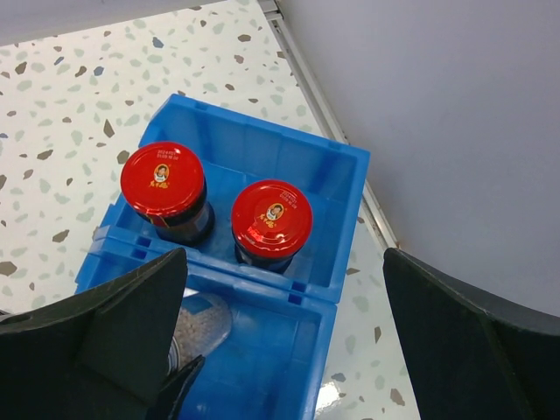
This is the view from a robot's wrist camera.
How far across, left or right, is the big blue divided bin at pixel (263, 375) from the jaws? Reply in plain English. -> The horizontal offset in the image from the tool tip to the big blue divided bin at pixel (263, 375) is 2.3 centimeters left.
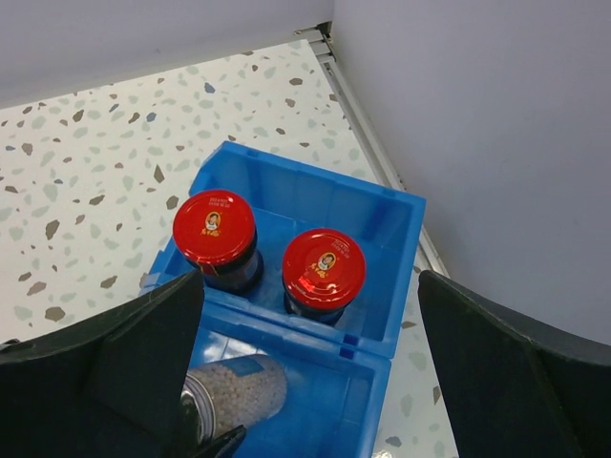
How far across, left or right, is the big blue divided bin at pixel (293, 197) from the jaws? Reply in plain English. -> The horizontal offset in the image from the tool tip to the big blue divided bin at pixel (293, 197) is 2.0 centimeters left.
